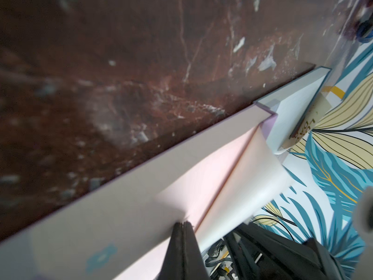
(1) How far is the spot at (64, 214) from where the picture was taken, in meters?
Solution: 0.050 m
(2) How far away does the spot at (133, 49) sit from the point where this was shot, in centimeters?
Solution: 4.2 cm
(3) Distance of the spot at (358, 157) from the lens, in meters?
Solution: 0.458 m
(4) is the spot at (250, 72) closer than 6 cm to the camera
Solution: no
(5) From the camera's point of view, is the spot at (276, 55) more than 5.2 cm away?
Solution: yes
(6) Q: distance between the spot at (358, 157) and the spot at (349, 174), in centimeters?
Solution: 5.5 cm
